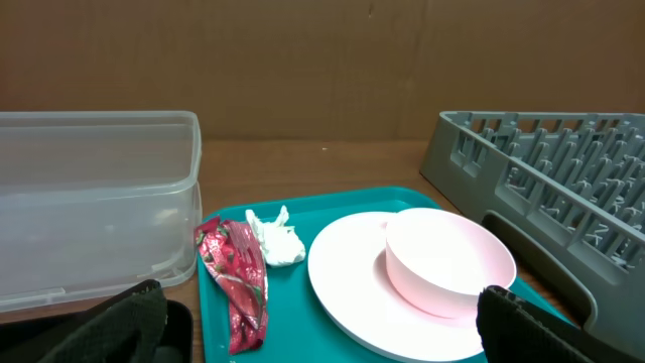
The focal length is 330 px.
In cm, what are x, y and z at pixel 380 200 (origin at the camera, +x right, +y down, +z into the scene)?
(7.9, 2.5, 45.8)

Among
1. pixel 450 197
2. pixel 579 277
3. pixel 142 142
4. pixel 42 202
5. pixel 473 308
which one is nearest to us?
pixel 42 202

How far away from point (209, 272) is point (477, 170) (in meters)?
0.361

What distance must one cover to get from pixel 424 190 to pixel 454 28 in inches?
12.07

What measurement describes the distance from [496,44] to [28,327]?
0.749m

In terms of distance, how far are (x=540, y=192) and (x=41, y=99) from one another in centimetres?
71.3

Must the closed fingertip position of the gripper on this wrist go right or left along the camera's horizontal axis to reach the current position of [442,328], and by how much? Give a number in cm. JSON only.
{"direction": "right", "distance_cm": 10.6}

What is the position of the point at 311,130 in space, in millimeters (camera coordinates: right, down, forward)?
(-23, -99, 629)

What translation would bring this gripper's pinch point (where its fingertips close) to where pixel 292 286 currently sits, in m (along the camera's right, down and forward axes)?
(-0.029, 0.067, 0.220)

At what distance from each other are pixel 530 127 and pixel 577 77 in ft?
0.763

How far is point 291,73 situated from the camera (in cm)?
56.6

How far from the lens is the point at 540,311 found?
7.5cm

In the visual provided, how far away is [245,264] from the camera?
0.976ft

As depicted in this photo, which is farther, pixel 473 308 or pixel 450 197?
pixel 450 197

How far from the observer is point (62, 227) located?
24.4cm

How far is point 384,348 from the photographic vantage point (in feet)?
0.813

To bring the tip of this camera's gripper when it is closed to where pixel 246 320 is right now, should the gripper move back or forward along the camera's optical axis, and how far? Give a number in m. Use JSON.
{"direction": "forward", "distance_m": 0.168}

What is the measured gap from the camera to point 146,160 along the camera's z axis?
404 mm

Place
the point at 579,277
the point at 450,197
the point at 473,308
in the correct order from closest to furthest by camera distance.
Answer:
the point at 473,308 → the point at 579,277 → the point at 450,197

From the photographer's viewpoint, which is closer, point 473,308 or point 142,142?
point 473,308

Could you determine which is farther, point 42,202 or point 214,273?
point 214,273

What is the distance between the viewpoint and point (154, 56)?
51.2 cm

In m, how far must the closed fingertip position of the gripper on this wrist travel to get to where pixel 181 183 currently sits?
0.207

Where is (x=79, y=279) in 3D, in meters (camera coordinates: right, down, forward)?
(-0.208, 0.083, 0.276)

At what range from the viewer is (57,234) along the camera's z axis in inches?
9.72

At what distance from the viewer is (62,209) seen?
0.235 metres
